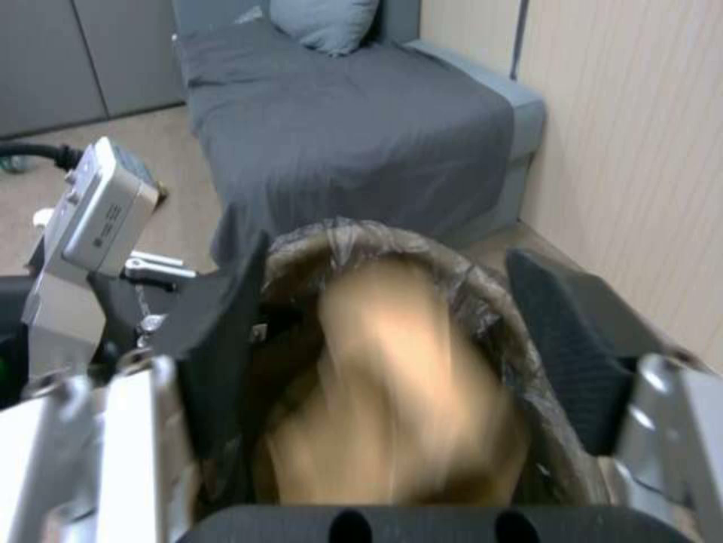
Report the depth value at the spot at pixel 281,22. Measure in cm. Looks like 136.5cm.
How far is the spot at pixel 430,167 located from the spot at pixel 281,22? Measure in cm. Roughly 90.4cm in a straight line.
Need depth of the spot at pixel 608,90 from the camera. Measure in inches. 31.6in or so.
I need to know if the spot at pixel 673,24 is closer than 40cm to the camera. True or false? False
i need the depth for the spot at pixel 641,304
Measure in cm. It's 85.1cm away.
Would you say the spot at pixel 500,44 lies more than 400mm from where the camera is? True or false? True
